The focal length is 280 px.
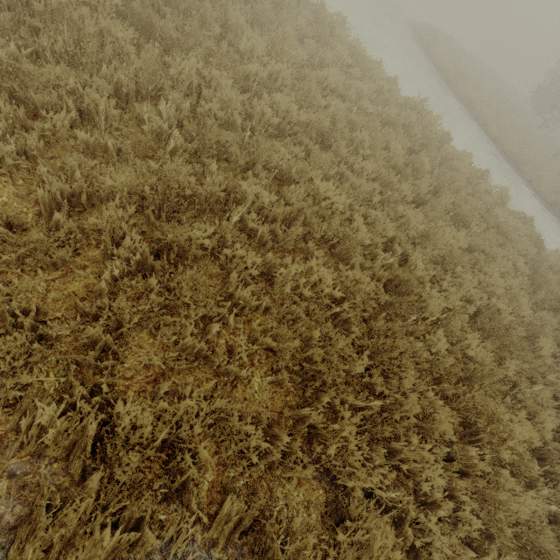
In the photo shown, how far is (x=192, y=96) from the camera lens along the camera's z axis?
486cm

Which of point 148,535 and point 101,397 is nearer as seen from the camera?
point 148,535

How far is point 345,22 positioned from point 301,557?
528 inches

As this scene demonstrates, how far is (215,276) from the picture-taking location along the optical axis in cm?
357

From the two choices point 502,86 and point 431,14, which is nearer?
point 502,86

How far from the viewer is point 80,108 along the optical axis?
3533 millimetres

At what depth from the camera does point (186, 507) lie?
89.7 inches

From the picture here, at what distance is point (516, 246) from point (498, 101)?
74.0 feet

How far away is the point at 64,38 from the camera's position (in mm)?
3668

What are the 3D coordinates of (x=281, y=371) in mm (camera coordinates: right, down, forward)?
(15, 1064, 3258)

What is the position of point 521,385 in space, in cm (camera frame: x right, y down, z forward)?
(470, 205, 544)

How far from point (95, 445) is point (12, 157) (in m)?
2.94

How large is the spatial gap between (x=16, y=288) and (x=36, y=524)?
1915 mm

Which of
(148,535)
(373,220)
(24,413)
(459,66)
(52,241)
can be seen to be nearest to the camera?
(148,535)

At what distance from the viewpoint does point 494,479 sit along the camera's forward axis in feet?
11.9

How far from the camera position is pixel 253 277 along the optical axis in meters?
3.84

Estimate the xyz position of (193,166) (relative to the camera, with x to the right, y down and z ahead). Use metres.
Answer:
(-1.24, -1.64, 4.04)

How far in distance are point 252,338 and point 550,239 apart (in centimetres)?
1642

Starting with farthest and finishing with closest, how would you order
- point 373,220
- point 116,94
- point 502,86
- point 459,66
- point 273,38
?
point 502,86, point 459,66, point 273,38, point 373,220, point 116,94

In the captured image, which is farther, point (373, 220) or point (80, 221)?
point (373, 220)

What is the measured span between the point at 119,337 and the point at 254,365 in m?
1.45

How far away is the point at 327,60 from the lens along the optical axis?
7.81 metres

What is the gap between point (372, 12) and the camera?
17.2 metres
